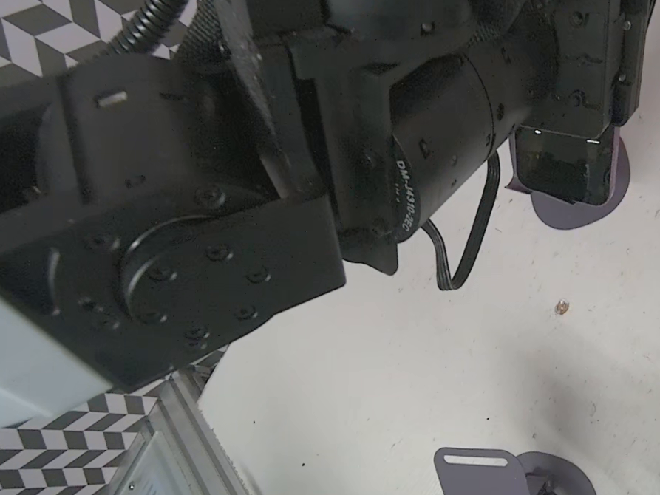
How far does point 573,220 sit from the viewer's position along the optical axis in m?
0.355

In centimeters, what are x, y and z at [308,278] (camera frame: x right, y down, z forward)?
(-0.5, 0.9, 15.6)

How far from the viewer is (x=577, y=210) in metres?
0.355

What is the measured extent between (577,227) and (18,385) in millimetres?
337

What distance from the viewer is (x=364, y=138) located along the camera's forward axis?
6.18 inches

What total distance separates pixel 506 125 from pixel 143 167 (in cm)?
12.9

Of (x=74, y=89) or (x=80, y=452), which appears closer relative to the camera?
(x=74, y=89)

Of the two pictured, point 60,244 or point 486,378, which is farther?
point 486,378

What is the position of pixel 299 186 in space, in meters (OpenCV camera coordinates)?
(-0.007, -0.016, 0.151)

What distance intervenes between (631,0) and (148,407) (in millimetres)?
644

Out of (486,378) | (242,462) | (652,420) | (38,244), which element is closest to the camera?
(38,244)

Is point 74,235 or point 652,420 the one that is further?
point 652,420

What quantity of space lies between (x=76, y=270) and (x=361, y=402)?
0.342 m

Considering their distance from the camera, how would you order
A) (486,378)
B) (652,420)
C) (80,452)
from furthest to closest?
(80,452)
(486,378)
(652,420)

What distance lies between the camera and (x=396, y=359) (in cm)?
43.3

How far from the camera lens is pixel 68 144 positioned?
0.146 metres

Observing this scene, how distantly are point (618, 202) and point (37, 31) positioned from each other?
0.464 m

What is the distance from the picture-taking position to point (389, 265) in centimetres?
17.6

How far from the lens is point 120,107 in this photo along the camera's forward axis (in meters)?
0.150

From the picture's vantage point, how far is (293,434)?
490 mm

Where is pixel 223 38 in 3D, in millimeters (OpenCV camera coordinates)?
(-28, -56, 162)

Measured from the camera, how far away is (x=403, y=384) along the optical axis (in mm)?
418

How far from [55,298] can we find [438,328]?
0.317m
